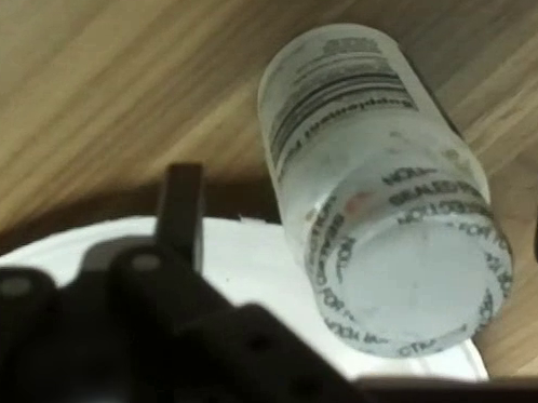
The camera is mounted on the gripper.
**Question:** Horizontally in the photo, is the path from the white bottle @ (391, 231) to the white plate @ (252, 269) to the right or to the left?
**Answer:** Left

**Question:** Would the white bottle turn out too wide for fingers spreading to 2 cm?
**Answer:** Yes

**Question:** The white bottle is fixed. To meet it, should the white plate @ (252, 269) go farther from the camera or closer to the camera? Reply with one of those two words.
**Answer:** Closer

